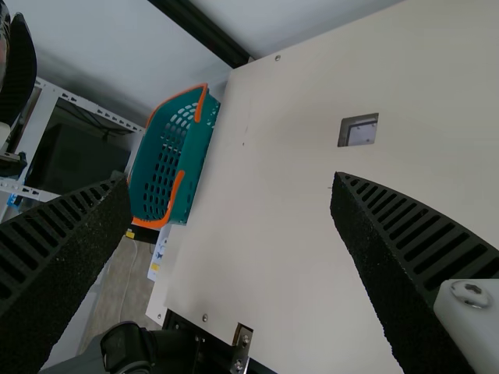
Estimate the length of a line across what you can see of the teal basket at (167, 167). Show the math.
Real size: about 39.5 cm
Edges: (150, 227), (189, 89)
Apparent size = sqrt((189 - 150)^2 + (227 - 89)^2) = 143 px
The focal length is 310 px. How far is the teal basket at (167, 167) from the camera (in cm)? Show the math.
Depth = focal length * real size / apparent size = 310 * 39.5 / 143 = 85.6 cm
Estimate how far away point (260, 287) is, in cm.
51.3
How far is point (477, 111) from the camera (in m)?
0.364
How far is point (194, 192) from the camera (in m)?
0.741
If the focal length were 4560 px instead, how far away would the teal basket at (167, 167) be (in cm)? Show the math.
Depth = focal length * real size / apparent size = 4560 * 39.5 / 143 = 1259.6 cm
